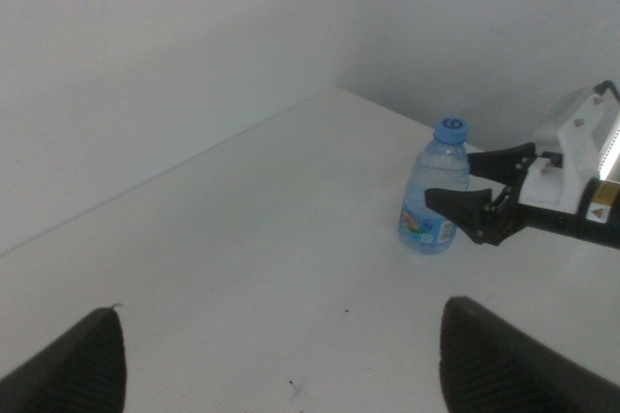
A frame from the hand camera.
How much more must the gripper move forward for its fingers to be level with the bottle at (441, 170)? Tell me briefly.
0.402 m along the approach axis.
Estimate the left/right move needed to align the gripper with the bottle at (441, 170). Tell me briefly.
I'd say 0.172 m to the right.
